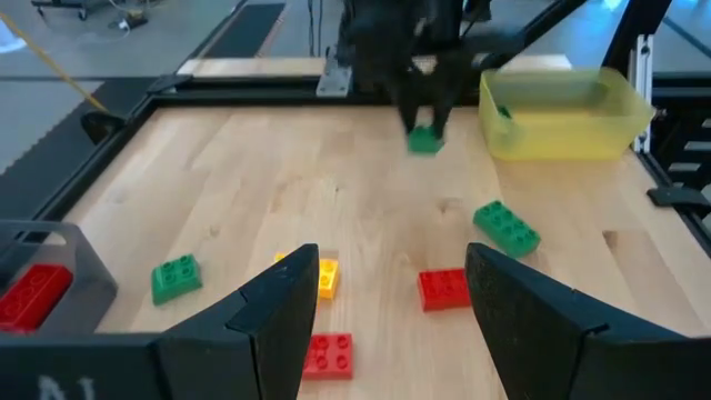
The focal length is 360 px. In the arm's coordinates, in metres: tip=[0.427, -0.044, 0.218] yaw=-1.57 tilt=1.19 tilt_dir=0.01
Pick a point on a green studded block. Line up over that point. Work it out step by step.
Green studded block: at (423, 145)
Going straight down, the gripper lands: below the picture
Offset right in the picture ≈ 0.055 m
Offset up in the picture ≈ 0.256 m
Picture right, in the arm's axes = (cos(yaw), sin(yaw)) = (cos(-1.57), sin(-1.57)) = (0.001, -1.000)
Picture up, in the arm's axes = (-sin(yaw), cos(yaw)) = (1.000, 0.001)
Move = offset right · picture right + offset up · picture up = 0.055 · (0.001, -1.000) + 0.256 · (1.000, 0.001) = (0.256, -0.055) m
New position = tip + move = (0.427, -0.044) + (0.256, -0.055) = (0.683, -0.099) m
Distance to move = √(0.256² + (-0.055)²) = 0.262 m
Lined up before the move (within 0.02 m)? 0.262 ≥ 0.02, so no
